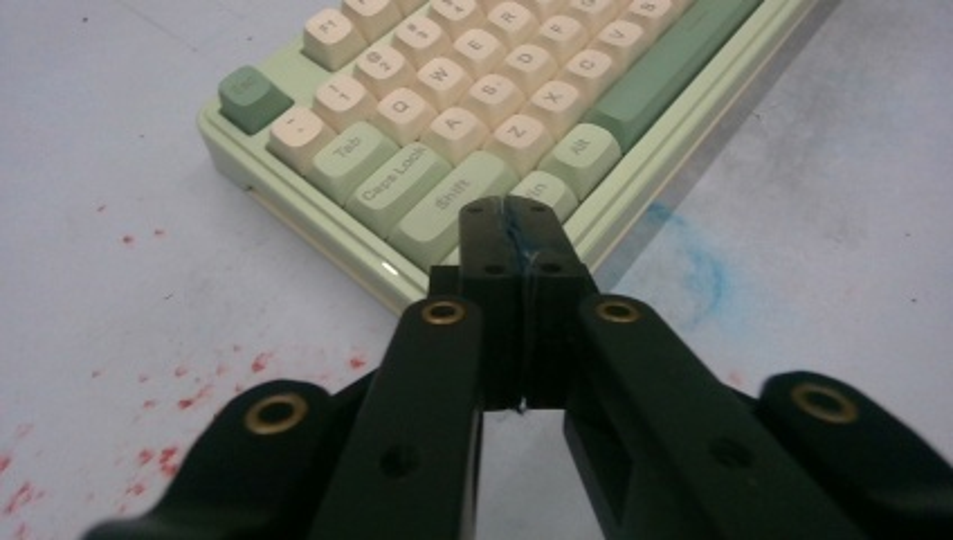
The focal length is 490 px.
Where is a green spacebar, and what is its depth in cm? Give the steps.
Position in the image: (632, 104)
Endpoints: (656, 45), (691, 77)
Apparent size = sqrt((691 - 656)**2 + (77 - 45)**2) = 47 px
Actual size ~ 1.6 cm
Distance = focal length * actual size / apparent size = 490 * 1.6 / 47 = 16.7 cm
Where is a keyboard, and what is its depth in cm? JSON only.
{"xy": [439, 104], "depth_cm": 16.4}
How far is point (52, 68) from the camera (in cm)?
24.5
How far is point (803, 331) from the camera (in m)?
0.143
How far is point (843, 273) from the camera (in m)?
0.150
